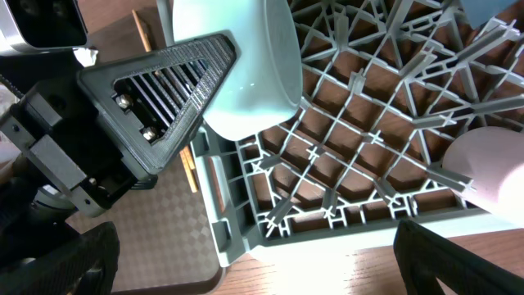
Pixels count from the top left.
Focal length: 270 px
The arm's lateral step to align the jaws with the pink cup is 17.2 centimeters right.
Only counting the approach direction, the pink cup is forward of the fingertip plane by 10.2 centimeters.
